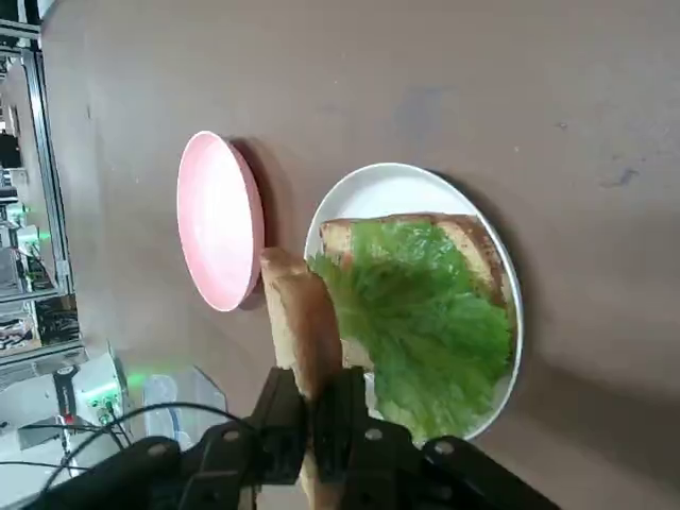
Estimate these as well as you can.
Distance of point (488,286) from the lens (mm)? 205 mm
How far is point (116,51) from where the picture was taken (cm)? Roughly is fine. 74 cm
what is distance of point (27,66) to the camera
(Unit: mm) 1864 mm
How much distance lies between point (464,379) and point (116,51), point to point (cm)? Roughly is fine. 83 cm
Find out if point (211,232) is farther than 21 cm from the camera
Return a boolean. true
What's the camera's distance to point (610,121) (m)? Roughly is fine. 0.18 m
